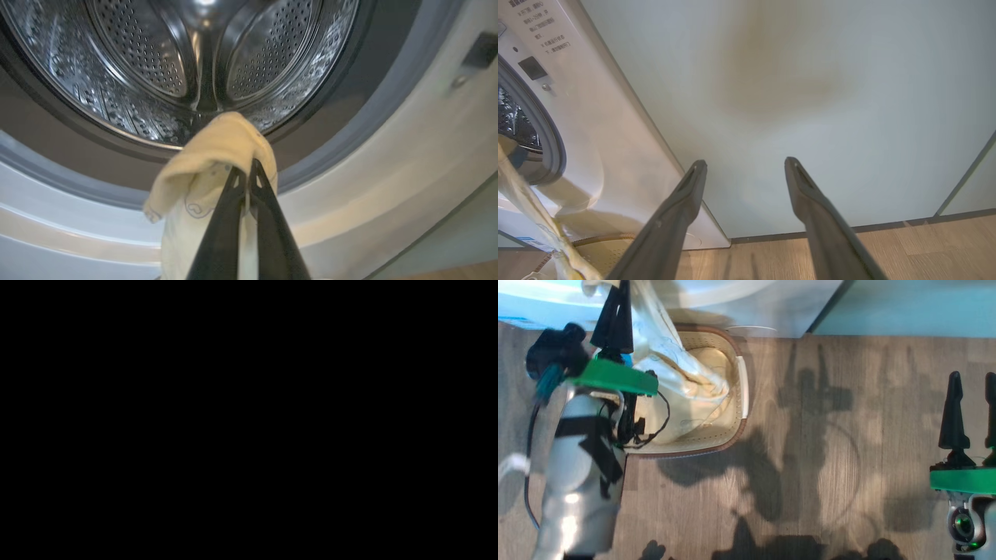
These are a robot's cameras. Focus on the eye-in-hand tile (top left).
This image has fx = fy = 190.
- farther from camera (point (407, 231) vs point (292, 141)): point (407, 231)
- the washing machine at (389, 175) observed depth (inches): 6.3
- distance to point (354, 233) minus distance to point (50, 145) (inches): 2.2
- camera depth of point (331, 189) (inches): 6.7
- camera range to point (358, 177) (inches): 6.4
- point (104, 175) depth (from camera) (inches): 6.1
- true distance point (407, 231) to the washing machine at (389, 175) (inches): 4.6
- measured distance point (50, 145) to point (104, 175) (inches): 1.8
